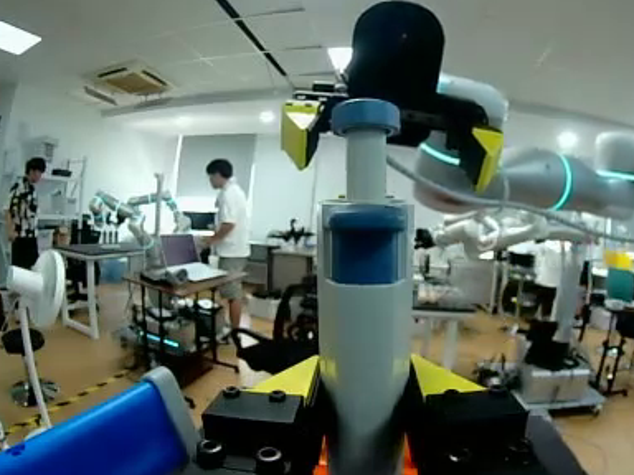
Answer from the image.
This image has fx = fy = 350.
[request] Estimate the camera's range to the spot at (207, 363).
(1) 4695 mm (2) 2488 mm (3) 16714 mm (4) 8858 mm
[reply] 2
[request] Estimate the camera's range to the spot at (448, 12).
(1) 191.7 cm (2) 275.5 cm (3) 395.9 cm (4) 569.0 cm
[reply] 1
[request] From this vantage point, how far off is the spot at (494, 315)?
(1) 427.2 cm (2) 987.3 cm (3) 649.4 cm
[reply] 1
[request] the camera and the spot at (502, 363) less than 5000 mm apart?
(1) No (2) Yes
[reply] 2
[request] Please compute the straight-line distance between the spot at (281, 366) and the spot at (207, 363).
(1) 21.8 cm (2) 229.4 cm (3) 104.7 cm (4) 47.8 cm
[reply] 3
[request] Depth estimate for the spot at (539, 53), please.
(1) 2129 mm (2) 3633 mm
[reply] 1
